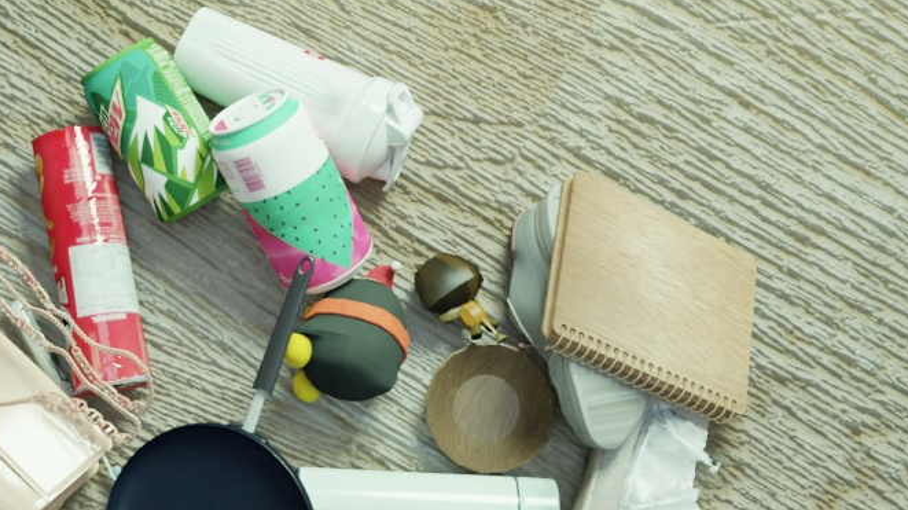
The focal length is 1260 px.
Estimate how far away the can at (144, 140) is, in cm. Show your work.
Opposite edges: (114, 55), (205, 203)
Real size parallel to the image plane ≈ 15.2 cm
Size in pixels = √((205 − 114)² + (203 − 55)²) = 174 px
Depth = focal length × real size / size in pixels = 1260 × 15.2 / 174 = 110.1 cm
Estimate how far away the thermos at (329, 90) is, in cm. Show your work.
Opposite edges: (174, 51), (410, 144)
Real size parallel to the image plane ≈ 22.6 cm
Size in pixels = √((410 − 174)² + (144 − 51)²) = 254 px
Depth = focal length × real size / size in pixels = 1260 × 22.6 / 254 = 112.1 cm
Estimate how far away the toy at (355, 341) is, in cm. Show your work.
Opposite edges: (371, 268), (370, 399)
Real size parallel to the image plane ≈ 11.4 cm
Size in pixels = √((371 − 370)² + (399 − 268)²) = 131 px
Depth = focal length × real size / size in pixels = 1260 × 11.4 / 131 = 109.6 cm
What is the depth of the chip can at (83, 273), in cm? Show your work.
Opposite edges: (68, 126), (112, 386)
Real size parallel to the image plane ≈ 23.1 cm
Size in pixels = √((112 − 68)² + (386 − 126)²) = 264 px
Depth = focal length × real size / size in pixels = 1260 × 23.1 / 264 = 110.2 cm
